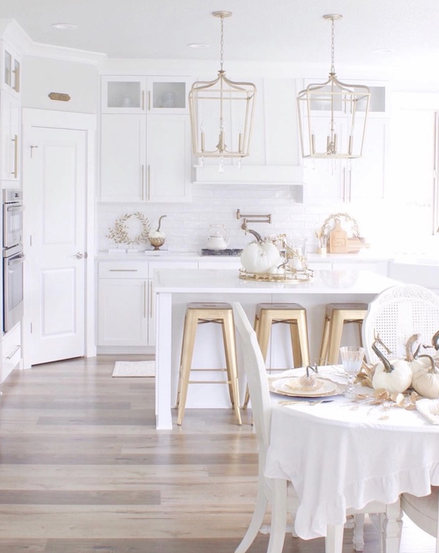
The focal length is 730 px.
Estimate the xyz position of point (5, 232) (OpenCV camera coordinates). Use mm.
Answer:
(-1519, -315, 5174)

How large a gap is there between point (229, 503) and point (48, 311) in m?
3.26

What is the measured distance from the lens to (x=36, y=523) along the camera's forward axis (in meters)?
3.13

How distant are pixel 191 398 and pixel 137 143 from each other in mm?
2787

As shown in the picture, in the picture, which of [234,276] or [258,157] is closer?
[234,276]

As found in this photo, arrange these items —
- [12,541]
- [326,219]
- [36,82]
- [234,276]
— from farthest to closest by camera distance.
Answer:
[326,219], [36,82], [234,276], [12,541]

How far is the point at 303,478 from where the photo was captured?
7.53ft

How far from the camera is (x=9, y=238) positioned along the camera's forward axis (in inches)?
208

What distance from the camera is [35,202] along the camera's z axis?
19.8 ft

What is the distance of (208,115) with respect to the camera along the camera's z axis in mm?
6658

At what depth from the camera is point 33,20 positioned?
5.14 meters

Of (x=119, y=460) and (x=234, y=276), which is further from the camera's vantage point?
(x=234, y=276)

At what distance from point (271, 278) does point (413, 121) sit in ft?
11.0

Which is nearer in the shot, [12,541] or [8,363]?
[12,541]

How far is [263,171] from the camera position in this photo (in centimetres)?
661

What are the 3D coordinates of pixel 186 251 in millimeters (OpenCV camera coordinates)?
(-314, -242, 7030)

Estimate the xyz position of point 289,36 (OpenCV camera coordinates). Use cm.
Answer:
(54, -184, 554)

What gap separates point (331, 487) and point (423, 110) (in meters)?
5.62

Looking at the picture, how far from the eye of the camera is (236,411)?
4.55 m

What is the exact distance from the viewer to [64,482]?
3.60 metres

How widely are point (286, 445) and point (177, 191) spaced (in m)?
4.62

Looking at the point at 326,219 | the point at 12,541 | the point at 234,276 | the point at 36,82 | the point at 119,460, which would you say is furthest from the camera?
the point at 326,219

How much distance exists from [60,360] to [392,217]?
3.45 meters
